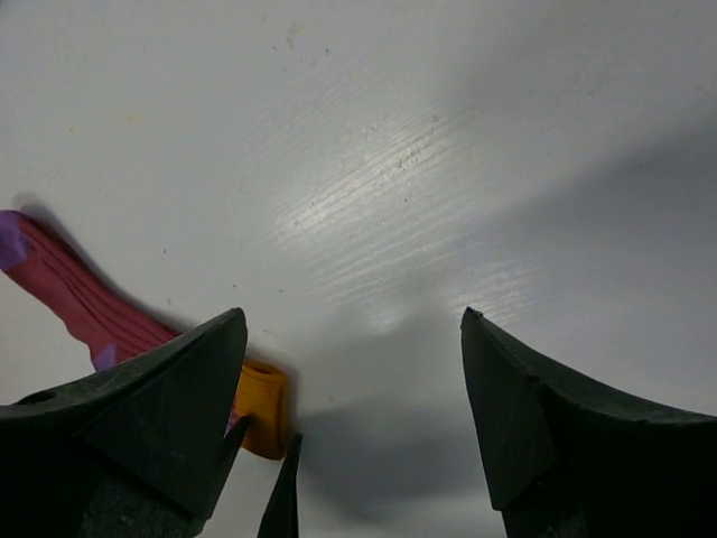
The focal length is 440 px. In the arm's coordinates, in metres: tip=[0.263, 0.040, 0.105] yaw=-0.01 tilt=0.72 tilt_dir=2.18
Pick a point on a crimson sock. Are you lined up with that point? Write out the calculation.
Crimson sock: pixel (38, 260)
Spot straight below the gripper: (443, 250)
Offset right in the image ≈ -0.360 m
Offset up in the image ≈ -0.049 m
Image right, in the arm's axes = (cos(yaw), sin(yaw)) = (cos(-0.01), sin(-0.01)) = (1.000, -0.010)
Image up, in the arm's axes = (-sin(yaw), cos(yaw)) = (0.010, 1.000)
Move = offset right * image right + offset up * image up = -0.360 * (1.000, -0.010) + (-0.049) * (0.010, 1.000) = (-0.360, -0.045) m
Target = tip + move = (0.263, 0.040) + (-0.360, -0.045) = (-0.097, -0.005) m
Distance to move = sqrt((-0.360)^2 + (-0.045)^2) = 0.363 m
Lined up (within 0.02 m)? 0.363 >= 0.02, so no
